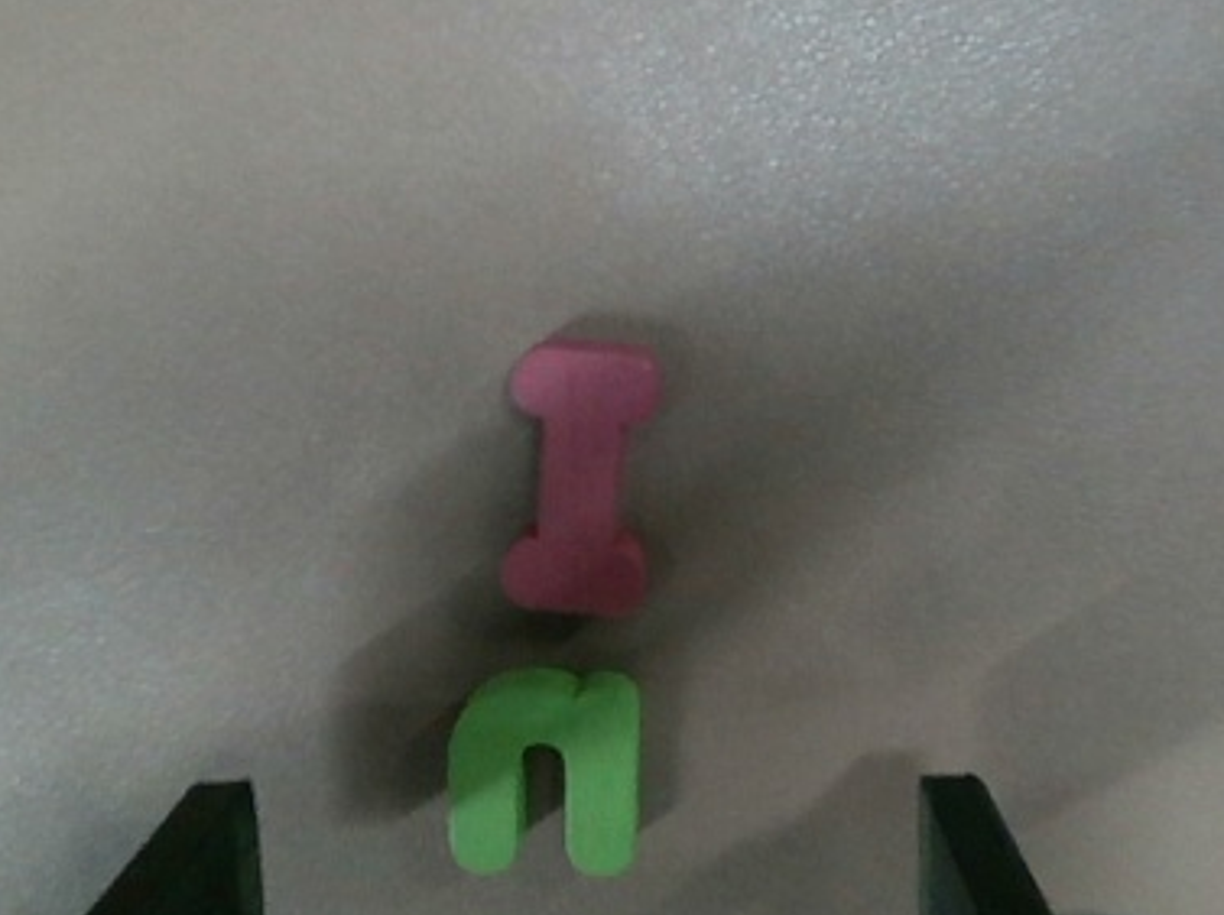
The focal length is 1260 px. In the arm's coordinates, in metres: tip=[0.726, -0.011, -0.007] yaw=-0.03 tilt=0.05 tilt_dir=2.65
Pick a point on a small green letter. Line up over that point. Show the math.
Small green letter: pixel (602, 773)
Spot straight below the gripper: (590, 806)
Offset right in the picture ≈ 0.003 m
Offset up in the picture ≈ 0.008 m
Picture right, in the arm's axes = (cos(yaw), sin(yaw)) = (cos(-0.03), sin(-0.03)) = (1.000, -0.030)
Picture up, in the arm's axes = (-sin(yaw), cos(yaw)) = (0.030, 1.000)
Move = offset right * picture right + offset up * picture up = 0.003 * (1.000, -0.030) + 0.008 * (0.030, 1.000) = (0.003, 0.008) m
Goal = tip + move = (0.726, -0.011) + (0.003, 0.008) = (0.729, -0.003) m
Length of the move = sqrt(0.003^2 + 0.008^2) = 0.009 m
Lined up before the move (within 0.02 m)? 0.009 < 0.02, so yes
